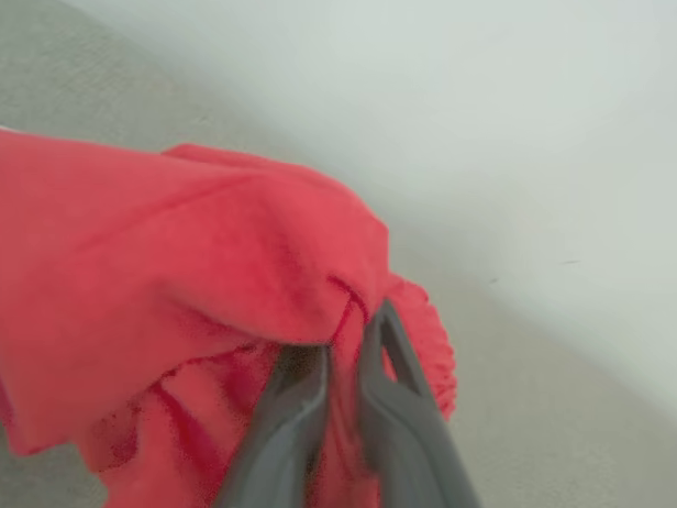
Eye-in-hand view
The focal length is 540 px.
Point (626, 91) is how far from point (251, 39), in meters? ~0.345m
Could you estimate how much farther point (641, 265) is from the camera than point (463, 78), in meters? ~0.127m
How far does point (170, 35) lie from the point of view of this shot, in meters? ~0.510m
